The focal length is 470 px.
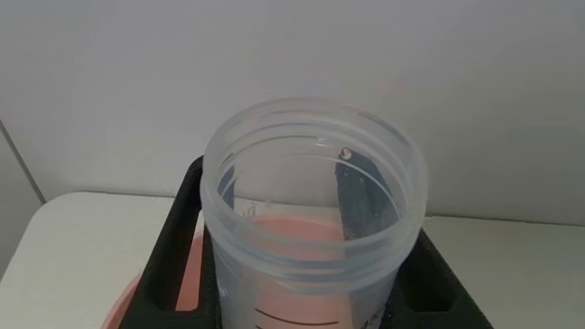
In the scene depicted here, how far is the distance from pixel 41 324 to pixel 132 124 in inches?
5.19

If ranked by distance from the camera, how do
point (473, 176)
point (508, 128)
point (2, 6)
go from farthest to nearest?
1. point (473, 176)
2. point (508, 128)
3. point (2, 6)

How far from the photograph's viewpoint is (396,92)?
10.04 inches

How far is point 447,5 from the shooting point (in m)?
0.218

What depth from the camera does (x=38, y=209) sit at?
348 millimetres

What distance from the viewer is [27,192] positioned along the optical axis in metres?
0.329

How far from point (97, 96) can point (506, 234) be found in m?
0.273

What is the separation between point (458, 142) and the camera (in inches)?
11.09

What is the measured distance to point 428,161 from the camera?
293 mm

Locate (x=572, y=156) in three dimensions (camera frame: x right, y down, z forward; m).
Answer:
(0.159, -0.004, 0.286)

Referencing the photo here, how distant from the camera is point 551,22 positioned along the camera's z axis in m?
0.224

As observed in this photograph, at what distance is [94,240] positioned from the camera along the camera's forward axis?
30.1 cm

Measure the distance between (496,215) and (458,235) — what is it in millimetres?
34

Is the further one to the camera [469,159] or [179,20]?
[469,159]

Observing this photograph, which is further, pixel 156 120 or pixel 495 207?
pixel 495 207

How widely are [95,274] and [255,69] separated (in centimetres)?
16.4

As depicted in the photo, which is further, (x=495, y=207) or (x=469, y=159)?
(x=495, y=207)

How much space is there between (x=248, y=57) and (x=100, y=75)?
8.3cm

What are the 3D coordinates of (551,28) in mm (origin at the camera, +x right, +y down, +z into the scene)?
(115, -61, 225)

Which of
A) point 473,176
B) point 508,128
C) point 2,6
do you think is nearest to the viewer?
point 2,6

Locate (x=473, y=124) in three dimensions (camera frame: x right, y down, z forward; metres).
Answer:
(0.098, -0.022, 0.271)

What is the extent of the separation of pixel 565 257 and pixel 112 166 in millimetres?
298

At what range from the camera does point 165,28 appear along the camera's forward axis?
22.7 cm
